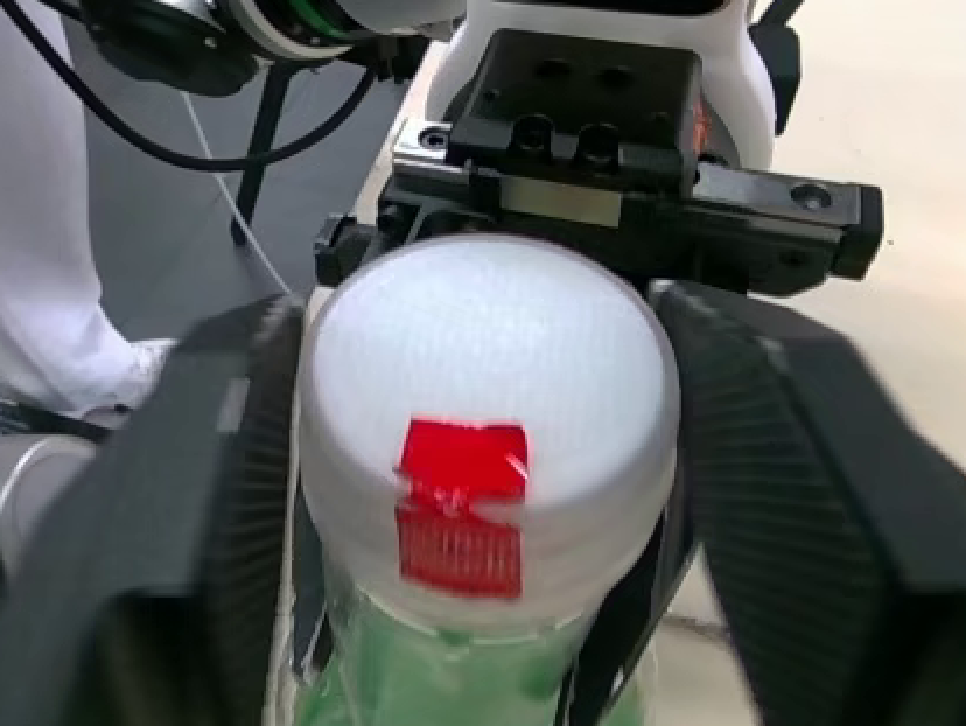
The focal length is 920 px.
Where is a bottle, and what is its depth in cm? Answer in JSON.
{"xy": [491, 391], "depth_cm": 8.7}
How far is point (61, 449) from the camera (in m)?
0.44
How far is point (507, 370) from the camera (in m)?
0.09
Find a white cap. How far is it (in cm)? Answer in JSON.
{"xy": [465, 348], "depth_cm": 9.1}
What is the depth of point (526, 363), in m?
0.09
